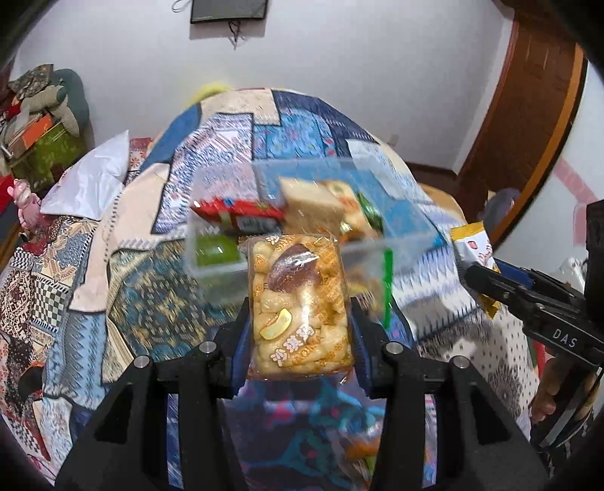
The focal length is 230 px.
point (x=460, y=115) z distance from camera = 1402 mm
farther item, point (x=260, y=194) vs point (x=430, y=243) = Point (x=260, y=194)
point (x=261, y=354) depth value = 92 mm
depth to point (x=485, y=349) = 200 mm
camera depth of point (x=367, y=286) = 203 mm
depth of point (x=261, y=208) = 213 mm
